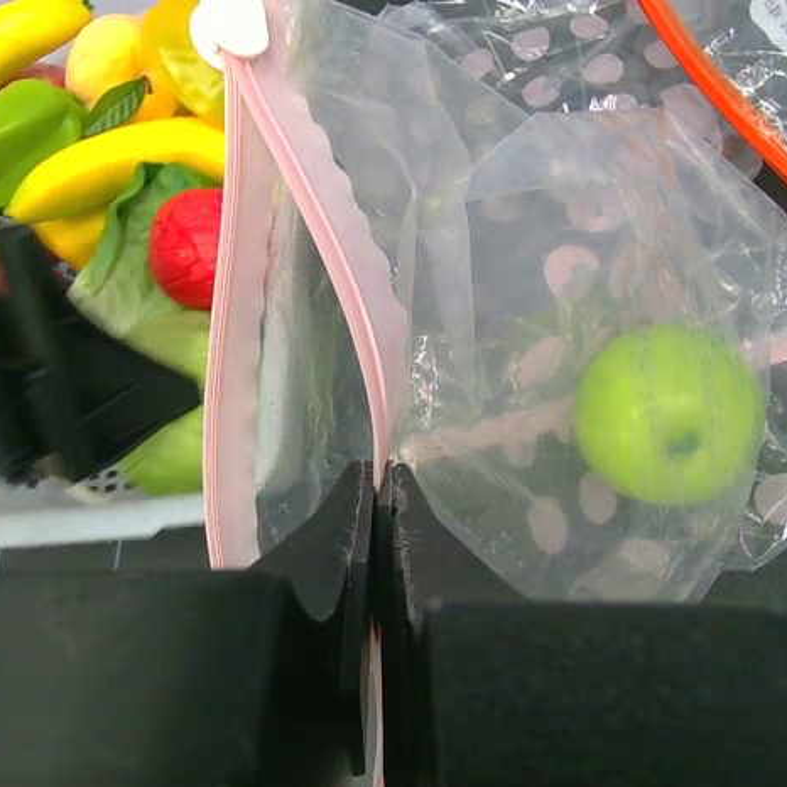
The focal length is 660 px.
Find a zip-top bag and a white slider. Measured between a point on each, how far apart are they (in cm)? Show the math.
Zip-top bag: pixel (607, 249), depth ≈ 35.5 cm
White slider: pixel (223, 26), depth ≈ 12.4 cm
Gap across the image ≈ 14.9 cm
Depth gap = 35.5 − 12.4 = 23.1 cm
Straight-line distance = √(gap across the image² + depth gap²) = √(14.9² + 23.1²) = 27.5 cm
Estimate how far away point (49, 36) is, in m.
0.398
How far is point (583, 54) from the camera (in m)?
0.436
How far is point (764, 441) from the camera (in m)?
0.315
